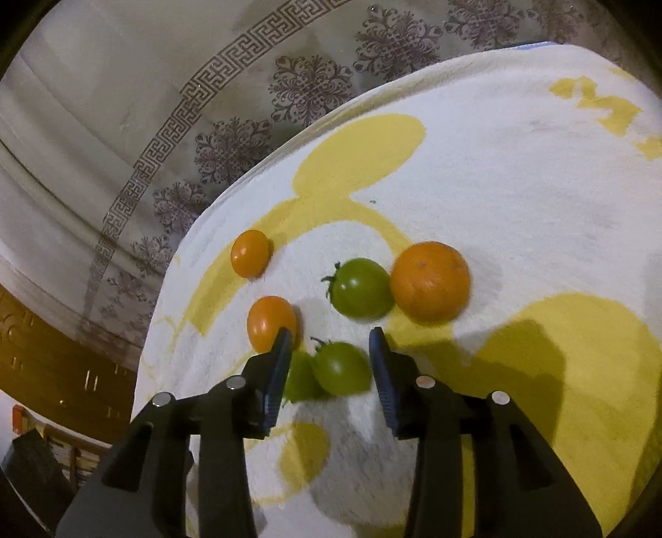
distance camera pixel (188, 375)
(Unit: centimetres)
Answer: 22.2
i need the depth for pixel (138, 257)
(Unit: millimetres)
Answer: 492
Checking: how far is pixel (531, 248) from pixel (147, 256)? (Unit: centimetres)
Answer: 58.4
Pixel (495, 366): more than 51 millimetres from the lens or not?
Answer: yes
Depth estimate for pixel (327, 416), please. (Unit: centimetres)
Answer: 12.9
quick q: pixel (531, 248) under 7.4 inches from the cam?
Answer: yes
